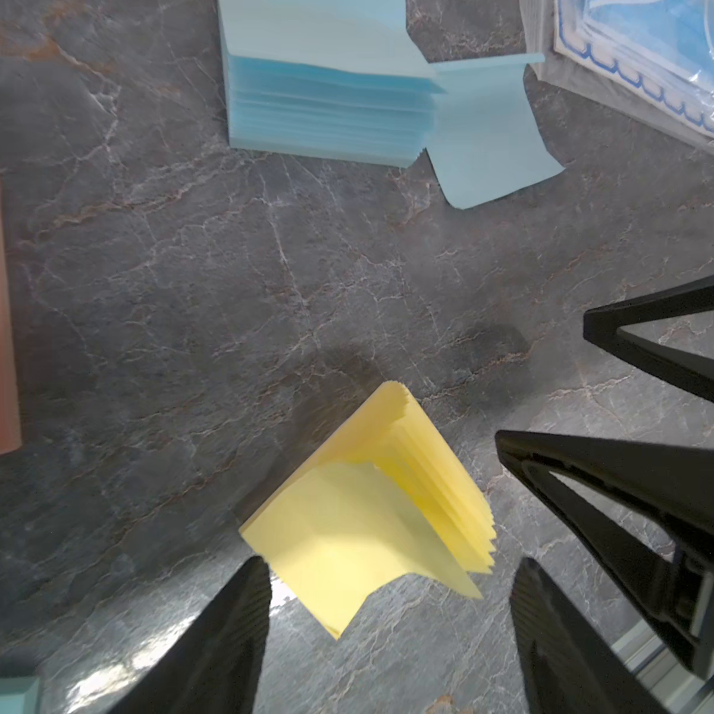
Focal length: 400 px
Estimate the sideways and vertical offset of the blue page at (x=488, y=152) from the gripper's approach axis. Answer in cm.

right 5.2 centimetres and up 8.2 centimetres

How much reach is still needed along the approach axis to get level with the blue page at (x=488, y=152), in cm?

15.6 centimetres

